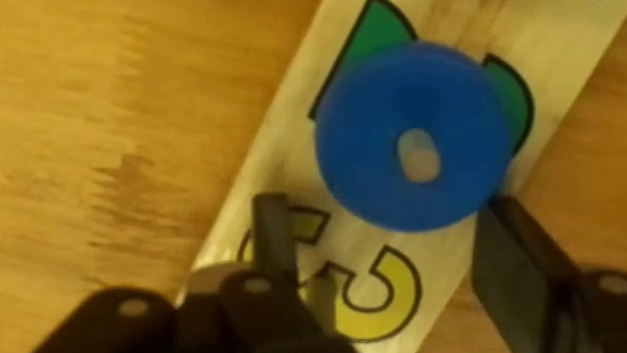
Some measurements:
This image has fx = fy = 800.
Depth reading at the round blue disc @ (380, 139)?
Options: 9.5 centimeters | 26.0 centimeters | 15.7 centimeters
15.7 centimeters
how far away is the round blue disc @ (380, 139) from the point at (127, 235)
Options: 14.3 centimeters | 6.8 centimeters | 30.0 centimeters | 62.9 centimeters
6.8 centimeters
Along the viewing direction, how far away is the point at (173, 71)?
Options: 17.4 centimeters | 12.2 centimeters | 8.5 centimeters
17.4 centimeters
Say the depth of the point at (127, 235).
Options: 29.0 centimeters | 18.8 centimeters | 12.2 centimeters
18.8 centimeters
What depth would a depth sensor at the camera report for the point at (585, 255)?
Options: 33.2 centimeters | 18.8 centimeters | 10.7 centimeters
18.8 centimeters
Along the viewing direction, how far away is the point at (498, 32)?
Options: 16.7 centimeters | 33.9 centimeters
16.7 centimeters
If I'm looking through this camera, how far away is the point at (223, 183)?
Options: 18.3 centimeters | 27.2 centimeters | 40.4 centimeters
18.3 centimeters
